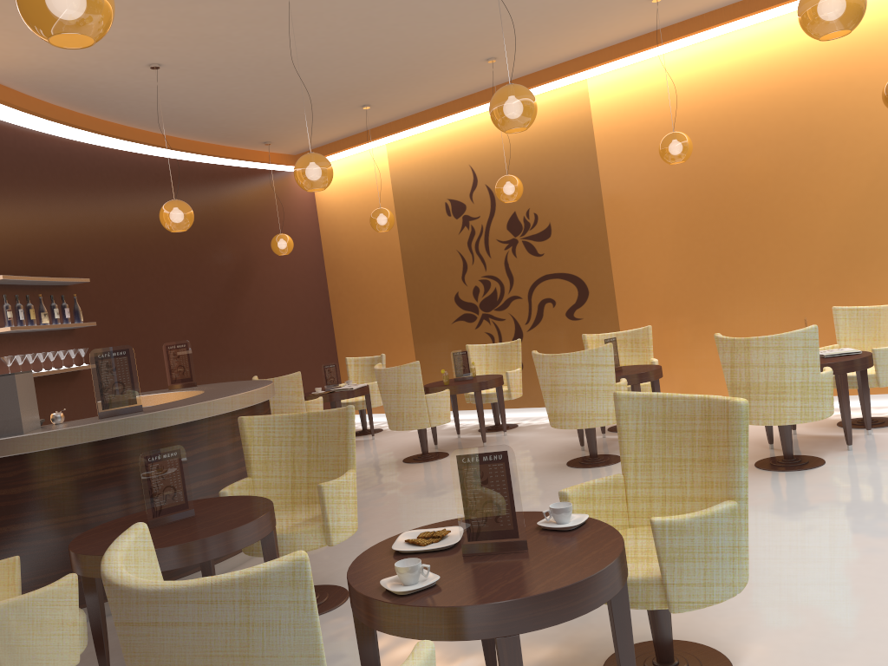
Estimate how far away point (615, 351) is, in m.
7.19
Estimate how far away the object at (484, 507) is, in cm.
241.2
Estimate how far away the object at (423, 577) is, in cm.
221.7
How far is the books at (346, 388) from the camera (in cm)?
934.2
